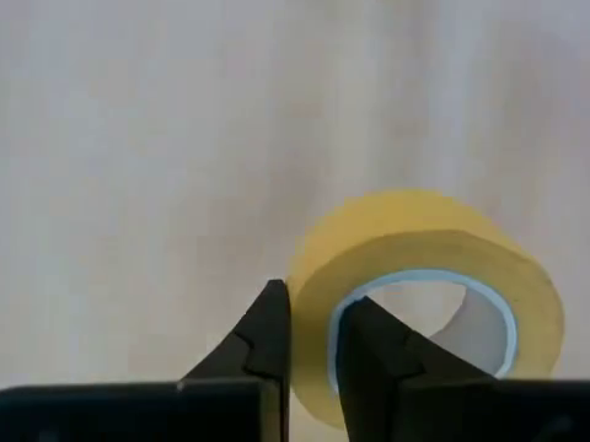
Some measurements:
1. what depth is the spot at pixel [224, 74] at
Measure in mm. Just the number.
186
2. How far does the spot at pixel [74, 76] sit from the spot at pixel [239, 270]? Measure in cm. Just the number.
12.1
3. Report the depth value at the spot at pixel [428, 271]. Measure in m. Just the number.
0.087
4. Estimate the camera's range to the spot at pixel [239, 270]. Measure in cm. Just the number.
20.1
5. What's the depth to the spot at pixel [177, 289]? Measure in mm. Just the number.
199
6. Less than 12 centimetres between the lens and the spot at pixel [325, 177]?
nope
